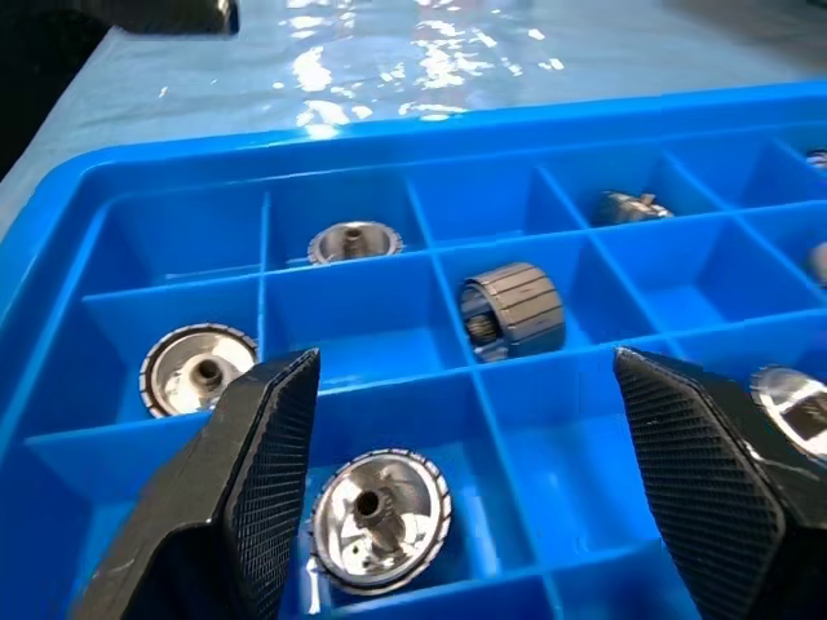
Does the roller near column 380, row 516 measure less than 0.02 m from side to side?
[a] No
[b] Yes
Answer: a
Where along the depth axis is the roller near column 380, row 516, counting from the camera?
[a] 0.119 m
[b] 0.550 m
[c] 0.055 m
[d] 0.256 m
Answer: a
